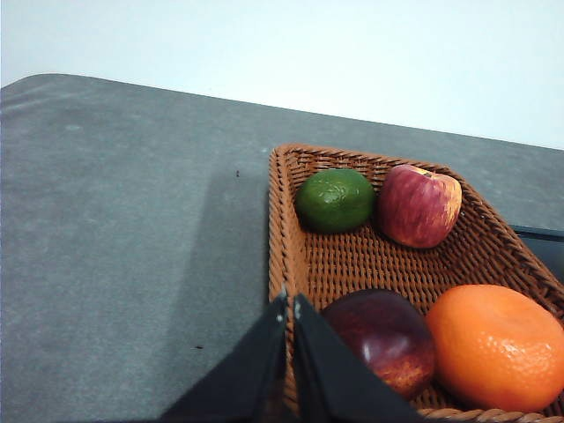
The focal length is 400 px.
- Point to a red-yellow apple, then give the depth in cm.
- 420,205, 33.6 centimeters
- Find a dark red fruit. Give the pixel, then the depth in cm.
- 383,338, 19.7 centimeters
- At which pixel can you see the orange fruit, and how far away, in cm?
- 498,346, 20.9 centimeters
